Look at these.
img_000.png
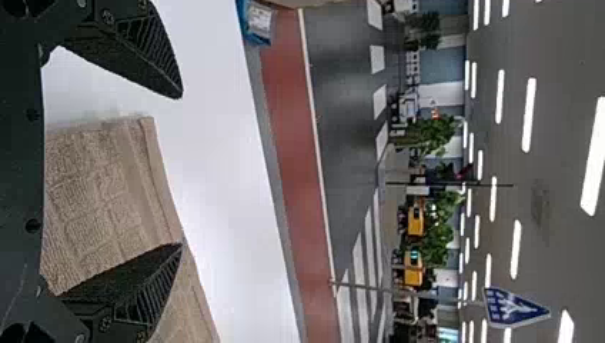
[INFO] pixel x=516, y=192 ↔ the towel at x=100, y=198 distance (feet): 23.7
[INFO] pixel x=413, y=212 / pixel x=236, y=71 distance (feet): 30.5
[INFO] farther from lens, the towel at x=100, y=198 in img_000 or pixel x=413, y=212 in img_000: pixel x=413, y=212 in img_000
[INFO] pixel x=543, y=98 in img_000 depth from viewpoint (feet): 15.3
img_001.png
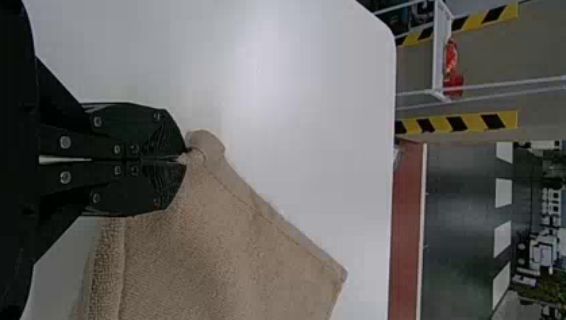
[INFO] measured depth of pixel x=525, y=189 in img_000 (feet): 18.0
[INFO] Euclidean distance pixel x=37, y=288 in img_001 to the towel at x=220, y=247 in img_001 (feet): 0.4
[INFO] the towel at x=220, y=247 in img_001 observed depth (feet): 0.8
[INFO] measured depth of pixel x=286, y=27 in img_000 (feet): 8.1
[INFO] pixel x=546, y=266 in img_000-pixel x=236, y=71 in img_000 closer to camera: pixel x=236, y=71 in img_000
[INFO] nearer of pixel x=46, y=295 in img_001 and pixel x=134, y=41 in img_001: pixel x=46, y=295 in img_001
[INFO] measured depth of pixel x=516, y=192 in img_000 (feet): 19.7
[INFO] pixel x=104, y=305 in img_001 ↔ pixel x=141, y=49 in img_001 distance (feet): 0.6
